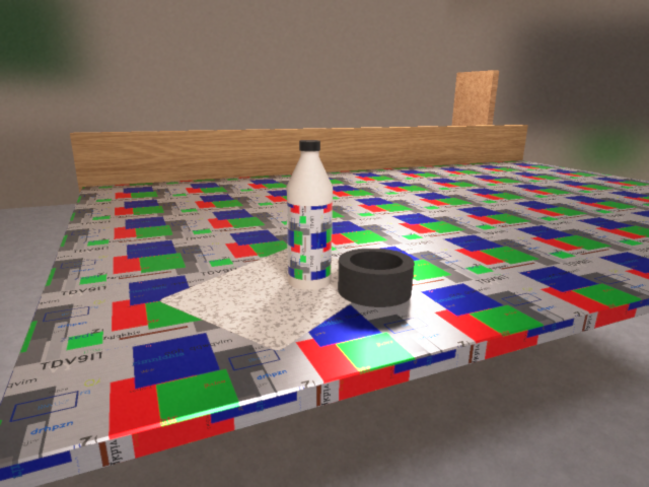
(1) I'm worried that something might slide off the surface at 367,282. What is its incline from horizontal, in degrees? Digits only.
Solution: 90
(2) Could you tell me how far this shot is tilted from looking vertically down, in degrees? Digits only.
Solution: 72
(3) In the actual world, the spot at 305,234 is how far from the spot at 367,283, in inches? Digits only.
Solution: 4.4
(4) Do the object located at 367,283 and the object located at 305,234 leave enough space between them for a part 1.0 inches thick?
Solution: Nope
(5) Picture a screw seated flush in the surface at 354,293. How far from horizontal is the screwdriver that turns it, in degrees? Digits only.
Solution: 0
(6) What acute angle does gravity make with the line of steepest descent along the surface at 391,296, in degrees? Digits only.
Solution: 0
